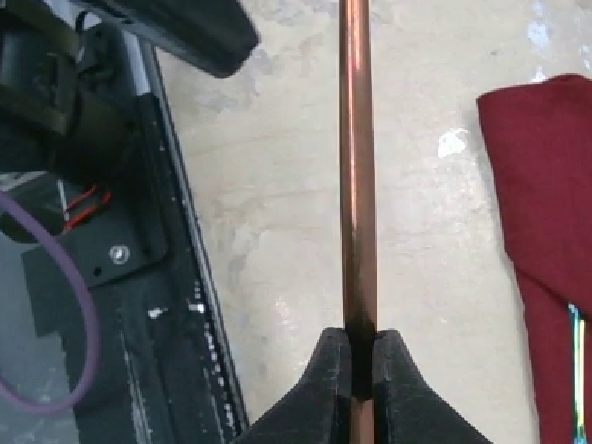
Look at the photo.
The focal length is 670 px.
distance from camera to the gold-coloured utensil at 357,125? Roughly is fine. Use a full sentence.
The gold-coloured utensil at 357,125 has a depth from the camera of 14 cm.
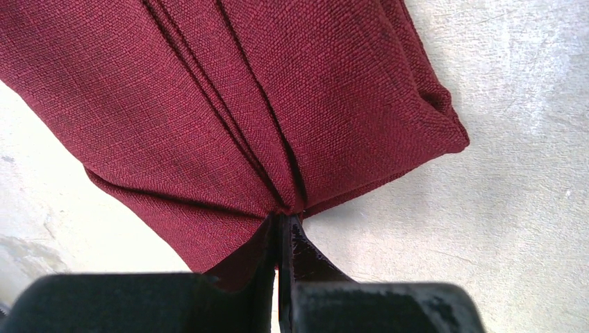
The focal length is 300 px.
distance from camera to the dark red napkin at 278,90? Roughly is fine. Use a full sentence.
The dark red napkin at 278,90 has a depth from the camera of 11 cm.
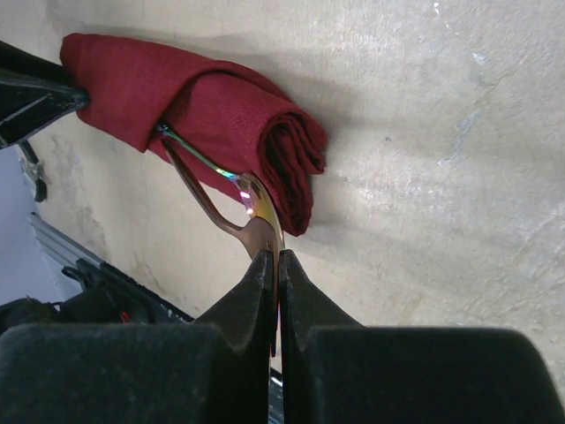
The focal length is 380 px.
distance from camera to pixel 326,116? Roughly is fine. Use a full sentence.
Pixel 326,116 has a depth from the camera of 21 cm.
